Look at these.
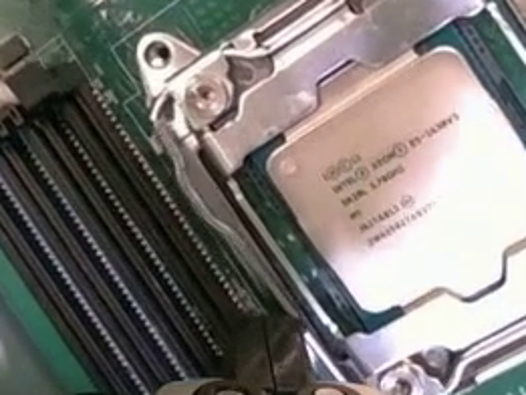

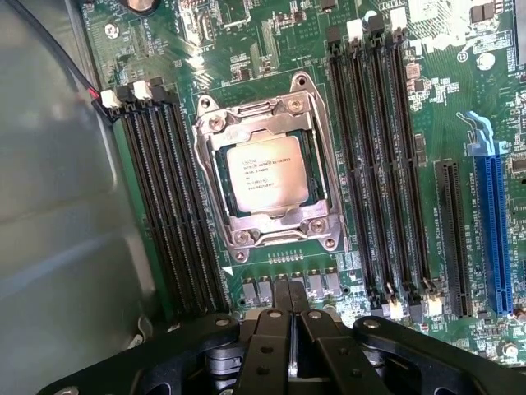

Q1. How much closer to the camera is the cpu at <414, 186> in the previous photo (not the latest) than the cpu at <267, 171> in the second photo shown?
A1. 3.2 cm.

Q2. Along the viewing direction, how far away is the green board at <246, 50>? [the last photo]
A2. ~18.1 cm.

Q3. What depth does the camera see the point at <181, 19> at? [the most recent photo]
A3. ~18.4 cm.

